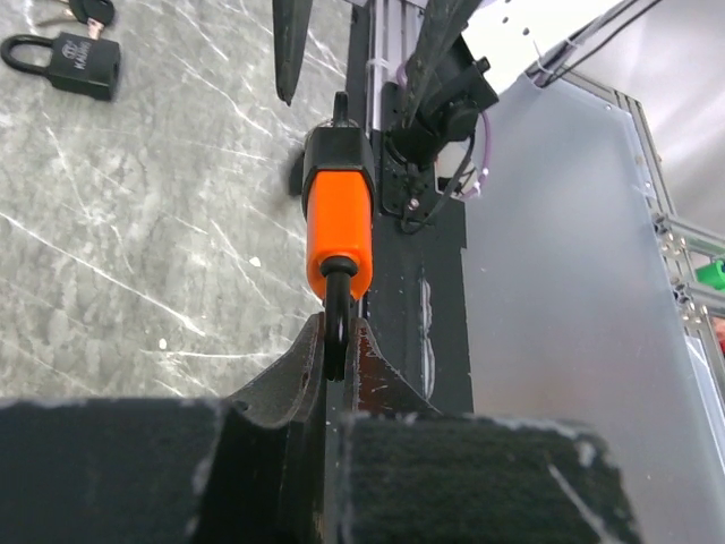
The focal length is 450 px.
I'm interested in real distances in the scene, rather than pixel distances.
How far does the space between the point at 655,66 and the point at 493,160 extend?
0.535 m

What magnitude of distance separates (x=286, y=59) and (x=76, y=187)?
293 millimetres

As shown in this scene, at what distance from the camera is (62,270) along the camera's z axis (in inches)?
13.30

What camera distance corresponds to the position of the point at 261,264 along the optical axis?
0.407m

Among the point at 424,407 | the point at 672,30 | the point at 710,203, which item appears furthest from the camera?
the point at 710,203

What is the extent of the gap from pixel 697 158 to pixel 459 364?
1042 mm

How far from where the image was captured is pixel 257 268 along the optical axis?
0.405 meters

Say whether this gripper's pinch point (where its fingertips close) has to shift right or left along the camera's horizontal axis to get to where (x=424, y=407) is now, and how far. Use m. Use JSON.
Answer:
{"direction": "right", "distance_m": 0.017}

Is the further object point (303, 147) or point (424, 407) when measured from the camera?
point (303, 147)

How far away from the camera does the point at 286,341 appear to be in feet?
1.277

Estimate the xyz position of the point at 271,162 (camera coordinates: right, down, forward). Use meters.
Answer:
(-0.092, -0.115, 0.455)

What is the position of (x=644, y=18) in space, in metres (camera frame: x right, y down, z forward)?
(0.503, -0.455, 0.779)

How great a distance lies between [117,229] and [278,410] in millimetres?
354

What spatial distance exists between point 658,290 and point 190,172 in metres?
0.653

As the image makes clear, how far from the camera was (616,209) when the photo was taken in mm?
687

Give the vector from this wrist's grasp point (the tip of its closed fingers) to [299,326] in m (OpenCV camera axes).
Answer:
(-0.049, 0.029, 0.250)

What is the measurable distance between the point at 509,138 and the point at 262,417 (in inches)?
25.61

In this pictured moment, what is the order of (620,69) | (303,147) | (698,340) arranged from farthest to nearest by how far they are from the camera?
(620,69) > (698,340) > (303,147)

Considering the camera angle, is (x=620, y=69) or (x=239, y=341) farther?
(x=620, y=69)

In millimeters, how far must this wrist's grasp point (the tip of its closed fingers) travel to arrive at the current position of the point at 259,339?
247

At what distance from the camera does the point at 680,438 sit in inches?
21.44

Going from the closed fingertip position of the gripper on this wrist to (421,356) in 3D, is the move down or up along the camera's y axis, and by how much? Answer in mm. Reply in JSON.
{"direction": "down", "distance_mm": 62}

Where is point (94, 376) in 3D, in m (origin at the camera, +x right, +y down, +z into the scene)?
(-0.194, 0.074, 0.320)

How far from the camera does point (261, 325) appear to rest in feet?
1.265

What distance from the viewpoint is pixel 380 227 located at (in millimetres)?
477

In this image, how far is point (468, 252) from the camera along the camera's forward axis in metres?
0.515

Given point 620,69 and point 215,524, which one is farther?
point 620,69
